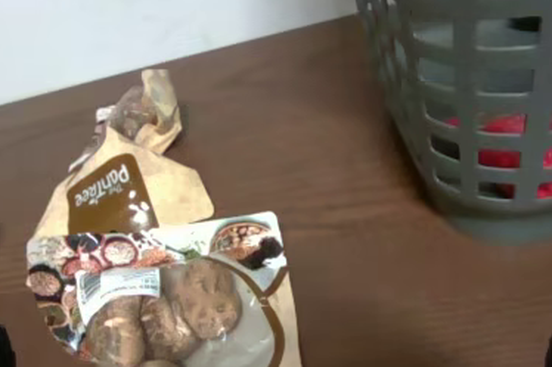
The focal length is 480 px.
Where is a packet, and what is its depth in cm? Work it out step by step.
Position in the image: (171, 311)
Endpoints: (65, 349), (295, 328)
Span in the image = √((295 − 65)² + (349 − 328)²) = 231 px
Real span ≈ 12.7 cm
Distance = focal length × real span ÷ span in the image = 480 × 12.7 ÷ 231 = 26.4 cm
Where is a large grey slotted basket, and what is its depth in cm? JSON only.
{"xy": [467, 68], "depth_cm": 19.8}
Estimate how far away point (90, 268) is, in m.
0.286
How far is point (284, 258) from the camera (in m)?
0.309
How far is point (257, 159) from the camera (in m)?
0.413
